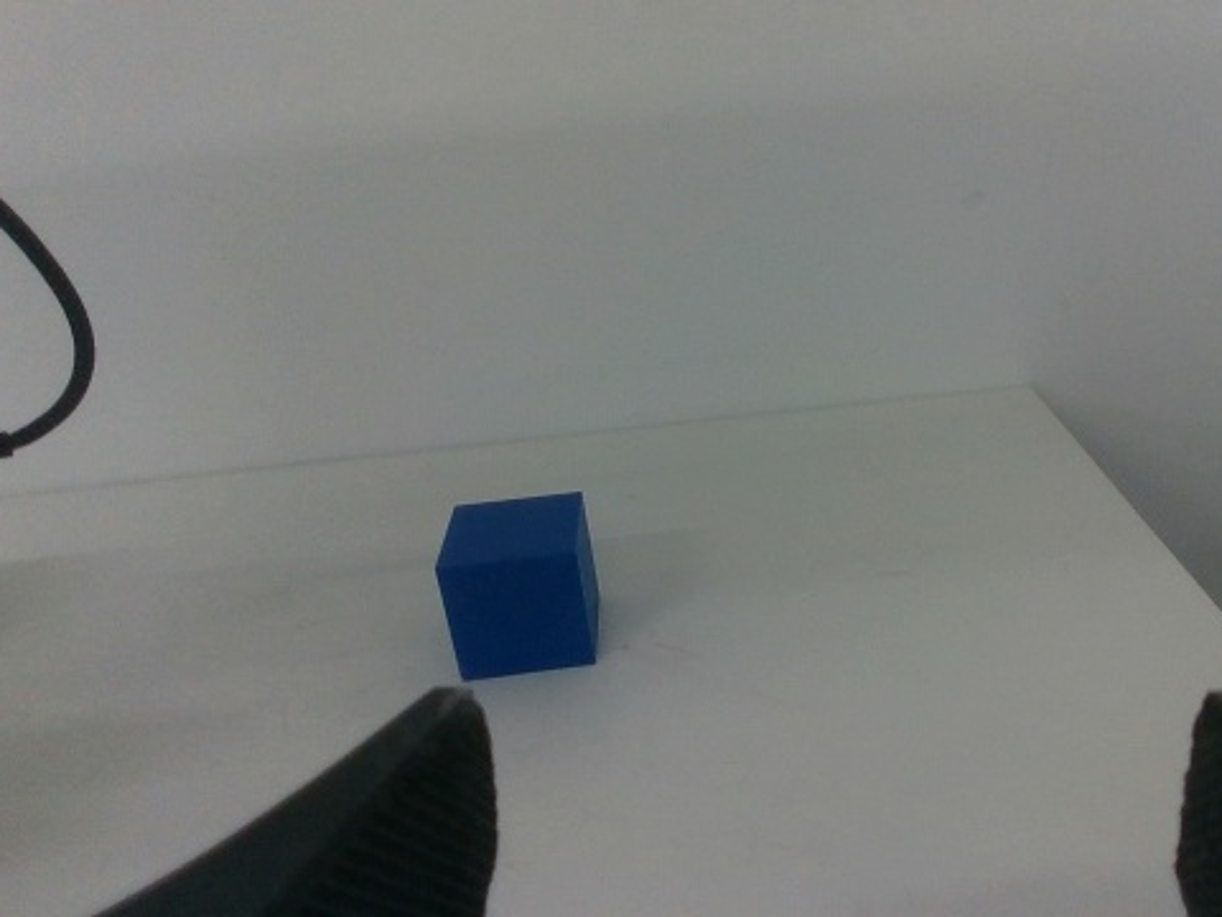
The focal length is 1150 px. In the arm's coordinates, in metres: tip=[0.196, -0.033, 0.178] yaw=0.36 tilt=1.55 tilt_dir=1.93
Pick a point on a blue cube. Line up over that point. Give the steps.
Blue cube: at (520, 584)
Where the gripper would land: below the image
Error right in the image ~ -0.115 m
Error up in the image ~ 0.286 m
Image right, in the arm's axes = (cos(yaw), sin(yaw)) = (cos(0.36), sin(0.36)) = (0.936, 0.352)
Image up, in the arm's axes = (-sin(yaw), cos(yaw)) = (-0.352, 0.936)
Move = error right * image right + error up * image up = -0.115 * (0.936, 0.352) + 0.286 * (-0.352, 0.936) = (-0.208, 0.227) m
Goal = tip + move = (0.196, -0.033) + (-0.208, 0.227) = (-0.012, 0.194) m
Length of the move = sqrt((-0.208)**2 + 0.227**2) = 0.308 m
Lined up already (within 0.02 m)? 0.308 >= 0.02, so no
